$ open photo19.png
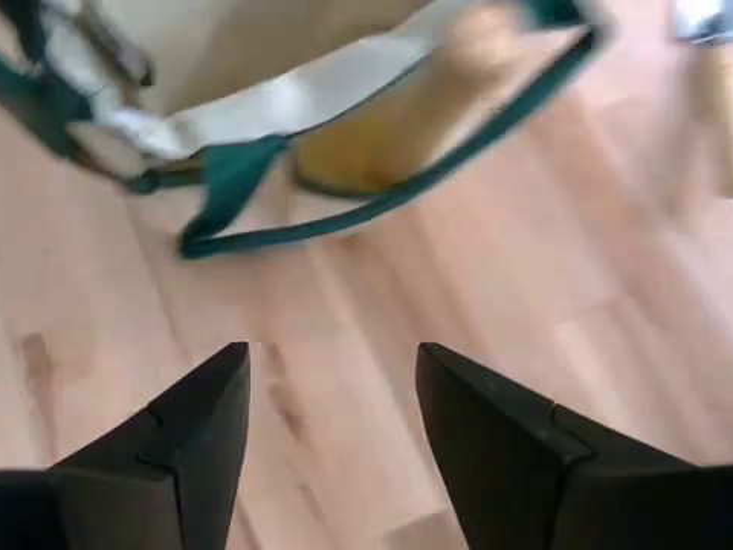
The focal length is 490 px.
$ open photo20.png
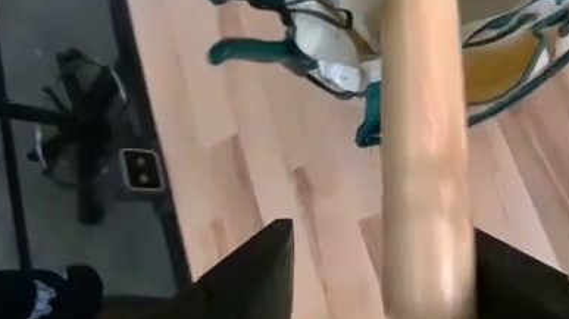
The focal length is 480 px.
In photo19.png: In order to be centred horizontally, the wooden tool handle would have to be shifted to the left.
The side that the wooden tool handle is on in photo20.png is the right.
